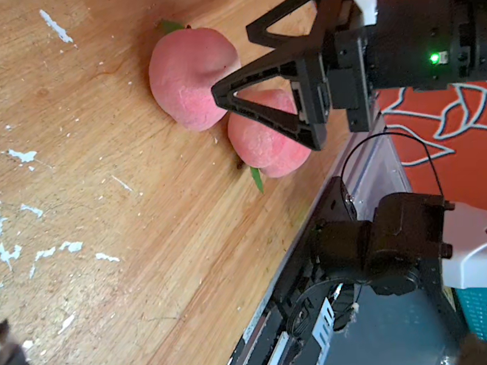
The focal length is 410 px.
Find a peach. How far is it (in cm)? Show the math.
Position in the image: (193, 59)
Edge pixels: (176, 121), (206, 28)
Apparent span = √((206 − 176)² + (121 − 28)²) = 98 px
Real span ≈ 7.2 cm
Distance = focal length × real span ÷ apparent span = 410 × 7.2 ÷ 98 = 30.1 cm
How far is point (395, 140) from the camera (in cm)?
73.5
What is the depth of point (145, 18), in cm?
35.3
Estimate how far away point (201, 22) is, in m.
0.405
